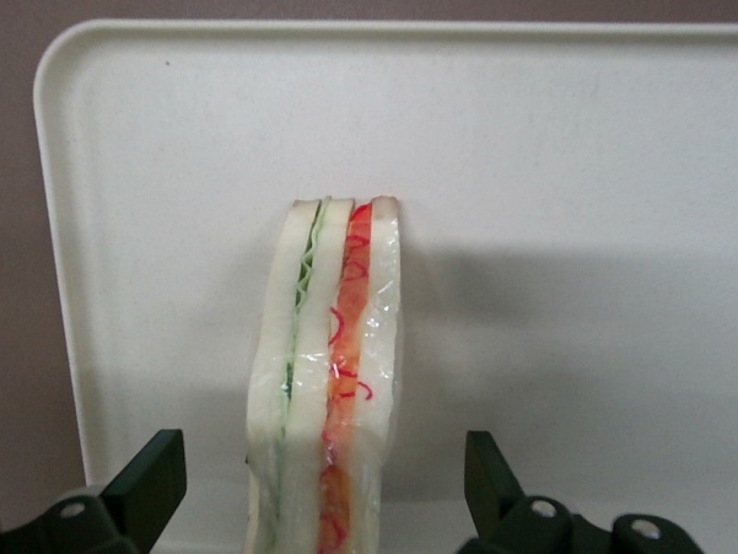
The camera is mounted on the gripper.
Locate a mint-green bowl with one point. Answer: Not in view
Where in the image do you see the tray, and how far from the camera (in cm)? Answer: [558, 168], 20.2 cm
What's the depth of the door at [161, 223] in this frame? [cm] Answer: No door visible
